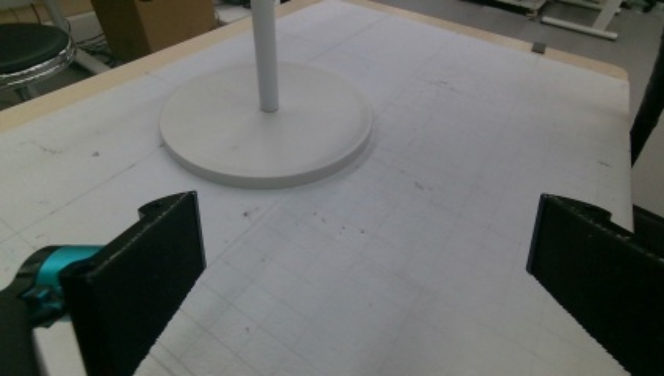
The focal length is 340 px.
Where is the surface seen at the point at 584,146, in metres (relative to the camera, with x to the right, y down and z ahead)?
(0.271, -0.045, 0.362)

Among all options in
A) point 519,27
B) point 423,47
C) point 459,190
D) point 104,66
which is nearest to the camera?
point 459,190

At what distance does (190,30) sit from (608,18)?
9.687ft

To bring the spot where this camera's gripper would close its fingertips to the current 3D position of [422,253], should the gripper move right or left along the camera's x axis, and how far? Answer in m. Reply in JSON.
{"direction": "right", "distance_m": 0.056}

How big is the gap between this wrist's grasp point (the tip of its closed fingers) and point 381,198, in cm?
17.3

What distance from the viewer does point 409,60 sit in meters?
0.479

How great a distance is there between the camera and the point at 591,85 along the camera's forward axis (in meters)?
0.471

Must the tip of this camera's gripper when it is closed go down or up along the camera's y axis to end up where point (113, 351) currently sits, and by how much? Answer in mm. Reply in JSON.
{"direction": "down", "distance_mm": 22}

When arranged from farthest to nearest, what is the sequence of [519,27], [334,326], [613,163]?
[519,27], [613,163], [334,326]

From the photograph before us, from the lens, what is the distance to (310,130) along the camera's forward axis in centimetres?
32.5

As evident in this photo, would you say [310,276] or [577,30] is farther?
[577,30]

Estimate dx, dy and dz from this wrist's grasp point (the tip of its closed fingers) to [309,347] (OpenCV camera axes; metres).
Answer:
(-0.023, 0.084, 0.082)

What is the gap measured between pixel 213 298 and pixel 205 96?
22.6 centimetres

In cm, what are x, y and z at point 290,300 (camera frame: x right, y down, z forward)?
(-2.6, 7.1, 21.5)

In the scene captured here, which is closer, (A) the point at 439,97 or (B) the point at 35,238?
(B) the point at 35,238

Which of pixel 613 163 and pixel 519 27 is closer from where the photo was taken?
pixel 613 163

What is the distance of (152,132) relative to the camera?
1.066 feet

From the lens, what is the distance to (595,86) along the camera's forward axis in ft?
1.531

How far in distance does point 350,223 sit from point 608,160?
28.9cm

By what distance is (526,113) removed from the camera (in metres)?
0.400

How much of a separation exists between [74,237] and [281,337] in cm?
16.4

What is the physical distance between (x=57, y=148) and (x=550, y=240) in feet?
1.222

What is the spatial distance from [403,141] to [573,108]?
24.8cm

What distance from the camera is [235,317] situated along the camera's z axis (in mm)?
205

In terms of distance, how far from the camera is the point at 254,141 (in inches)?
12.09

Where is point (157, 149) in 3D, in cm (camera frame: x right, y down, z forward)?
(-15.9, -3.5, 30.7)

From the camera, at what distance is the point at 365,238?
0.253 metres
